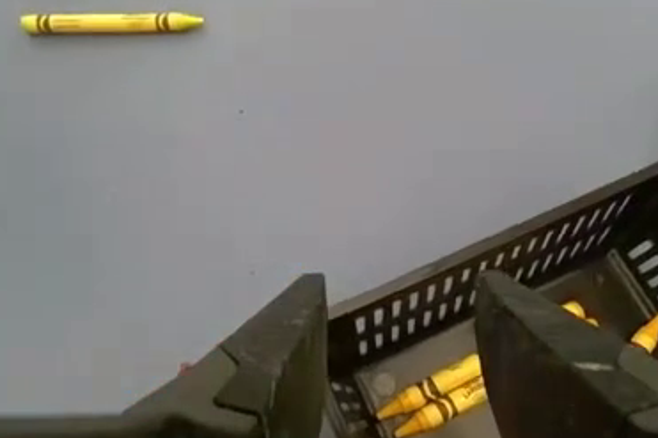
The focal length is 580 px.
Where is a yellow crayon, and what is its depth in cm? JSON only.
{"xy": [38, 23], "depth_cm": 29.6}
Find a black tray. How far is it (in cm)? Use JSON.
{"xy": [641, 250], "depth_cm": 23.7}
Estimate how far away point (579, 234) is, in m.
0.221
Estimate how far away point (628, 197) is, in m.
0.212
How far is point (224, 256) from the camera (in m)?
0.250
